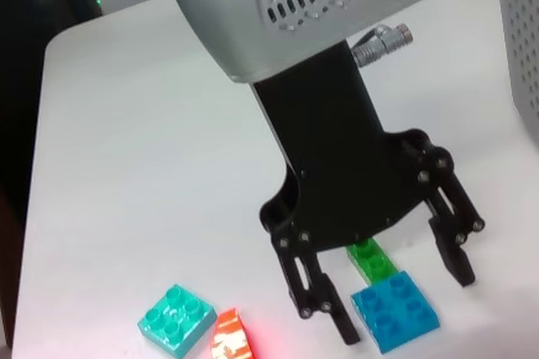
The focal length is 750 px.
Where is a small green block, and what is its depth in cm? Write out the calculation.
Position in the image: (372, 255)
Opposite edges: (359, 269), (384, 251)
Size in pixels = sqrt((384 - 359)^2 + (269 - 251)^2) = 31 px
Actual size ≈ 1.6 cm
Depth = focal length * actual size / size in pixels = 750 * 1.6 / 31 = 38.7 cm
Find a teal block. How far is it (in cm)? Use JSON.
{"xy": [174, 320], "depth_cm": 39.5}
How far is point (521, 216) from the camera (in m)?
0.392
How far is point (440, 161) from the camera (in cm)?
30.2
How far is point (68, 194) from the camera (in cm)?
52.1
